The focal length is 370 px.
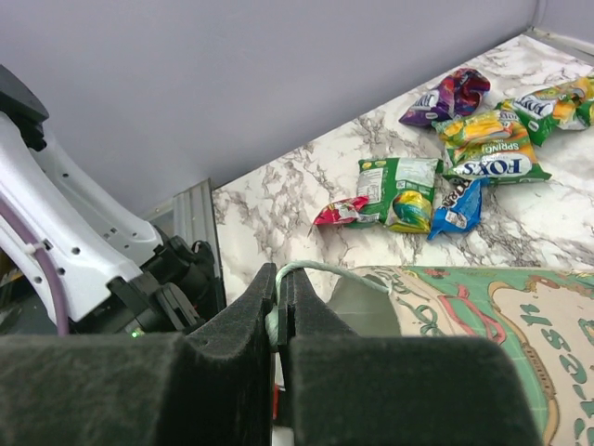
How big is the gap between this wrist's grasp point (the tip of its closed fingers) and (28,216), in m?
0.231

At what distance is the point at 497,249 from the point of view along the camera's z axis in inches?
18.10

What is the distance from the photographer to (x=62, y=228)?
274 millimetres

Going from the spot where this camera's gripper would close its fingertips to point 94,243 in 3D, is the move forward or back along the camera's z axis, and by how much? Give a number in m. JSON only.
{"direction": "forward", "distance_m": 0.136}

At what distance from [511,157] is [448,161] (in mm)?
89

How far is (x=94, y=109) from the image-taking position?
0.644m

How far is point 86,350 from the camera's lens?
0.111 feet

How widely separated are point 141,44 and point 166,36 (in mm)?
43

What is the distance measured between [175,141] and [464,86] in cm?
53.6

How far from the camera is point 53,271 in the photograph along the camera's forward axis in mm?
269

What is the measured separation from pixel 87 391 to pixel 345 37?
73.5cm

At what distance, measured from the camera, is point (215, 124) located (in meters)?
0.724

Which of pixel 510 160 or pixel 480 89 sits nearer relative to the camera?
pixel 510 160

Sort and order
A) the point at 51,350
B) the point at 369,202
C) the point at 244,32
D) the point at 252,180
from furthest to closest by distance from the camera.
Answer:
1. the point at 252,180
2. the point at 244,32
3. the point at 369,202
4. the point at 51,350

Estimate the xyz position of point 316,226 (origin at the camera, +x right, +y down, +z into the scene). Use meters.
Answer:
(0.029, 0.003, 0.605)

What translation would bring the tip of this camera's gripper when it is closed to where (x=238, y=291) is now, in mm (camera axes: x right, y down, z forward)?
(-88, 88, 434)

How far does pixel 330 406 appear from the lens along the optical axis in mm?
31

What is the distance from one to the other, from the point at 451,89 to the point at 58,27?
0.611 m

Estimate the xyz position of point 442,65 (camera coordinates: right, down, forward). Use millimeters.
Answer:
(297, -329, 751)

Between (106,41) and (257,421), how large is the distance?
0.676m

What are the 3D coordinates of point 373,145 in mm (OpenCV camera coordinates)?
(138, -146, 673)

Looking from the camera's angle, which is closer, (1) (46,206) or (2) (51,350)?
(2) (51,350)

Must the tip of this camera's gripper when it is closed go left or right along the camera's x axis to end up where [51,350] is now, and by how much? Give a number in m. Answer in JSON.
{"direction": "left", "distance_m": 0.016}

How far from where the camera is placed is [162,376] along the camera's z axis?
0.032m

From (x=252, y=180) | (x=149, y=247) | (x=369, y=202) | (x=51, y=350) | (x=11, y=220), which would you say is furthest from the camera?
(x=252, y=180)

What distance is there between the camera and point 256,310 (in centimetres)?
9.3
